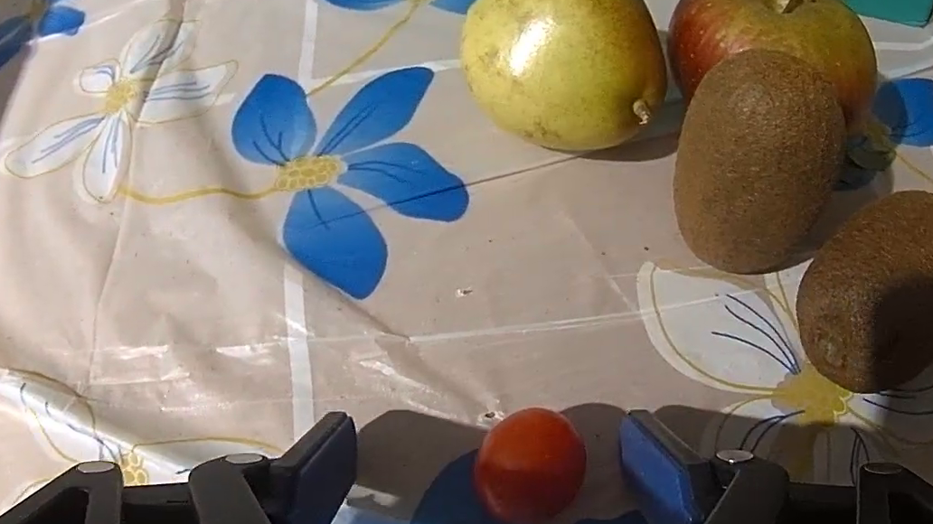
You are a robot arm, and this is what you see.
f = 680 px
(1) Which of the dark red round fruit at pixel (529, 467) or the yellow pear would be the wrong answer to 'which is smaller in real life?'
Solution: The yellow pear
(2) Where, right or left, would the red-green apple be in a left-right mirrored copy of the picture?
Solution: Left
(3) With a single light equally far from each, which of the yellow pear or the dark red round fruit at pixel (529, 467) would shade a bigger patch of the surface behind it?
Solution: The yellow pear
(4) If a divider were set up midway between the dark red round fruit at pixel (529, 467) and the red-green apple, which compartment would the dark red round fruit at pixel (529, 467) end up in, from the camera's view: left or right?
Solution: Left
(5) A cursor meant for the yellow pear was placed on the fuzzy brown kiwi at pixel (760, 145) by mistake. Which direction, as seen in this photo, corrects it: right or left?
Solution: Left
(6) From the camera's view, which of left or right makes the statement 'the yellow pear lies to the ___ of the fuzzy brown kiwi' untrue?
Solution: Right
